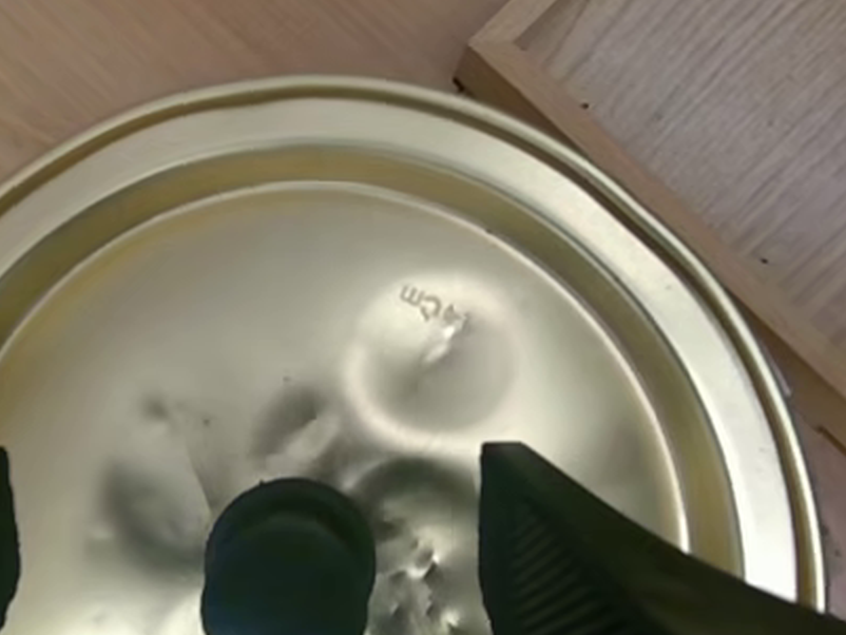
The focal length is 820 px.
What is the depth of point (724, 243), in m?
0.192
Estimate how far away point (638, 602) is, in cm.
6.7
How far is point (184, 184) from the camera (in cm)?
14.8
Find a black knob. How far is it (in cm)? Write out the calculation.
Pixel: (287, 555)
Edges: (202, 577), (370, 593)
Size in pixels = sqrt((370 - 202)^2 + (593 - 577)^2) = 169 px
Actual size ≈ 2.4 cm
Distance = focal length * actual size / size in pixels = 820 * 2.4 / 169 = 11.6 cm
